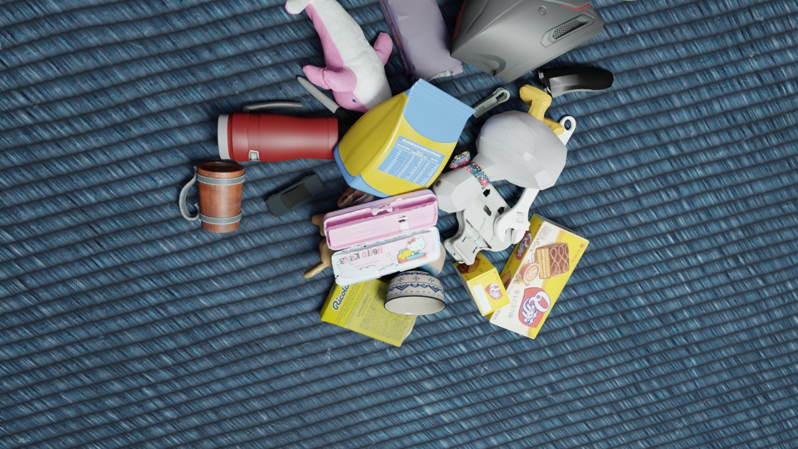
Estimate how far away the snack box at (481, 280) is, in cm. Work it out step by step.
Opposite edges: (477, 253), (503, 306)
Physical span ≈ 11.4 cm
Span in the image = sqrt((503 - 477)^2 + (306 - 253)^2) = 59 px
Focal length ≈ 570 px
Depth = focal length * physical span / span in the image = 570 * 11.4 / 59 = 110.1 cm
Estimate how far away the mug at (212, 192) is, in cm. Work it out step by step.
Opposite edges: (212, 161), (212, 232)
Physical span ≈ 12.7 cm
Span in the image = 232 - 161 = 71 px
Depth = focal length * physical span / span in the image = 570 * 12.7 / 71 = 102.0 cm
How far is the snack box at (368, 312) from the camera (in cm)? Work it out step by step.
Opposite edges: (328, 294), (415, 323)
Physical span ≈ 18.0 cm
Span in the image = sqrt((415 - 328)^2 + (323 - 294)^2) = 92 px
Depth = focal length * physical span / span in the image = 570 * 18.0 / 92 = 111.5 cm
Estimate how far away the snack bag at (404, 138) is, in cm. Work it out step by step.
Opposite edges: (432, 84), (367, 194)
Physical span ≈ 21.4 cm
Span in the image = sqrt((432 - 367)^2 + (194 - 84)^2) = 128 px
Depth = focal length * physical span / span in the image = 570 * 21.4 / 128 = 95.3 cm
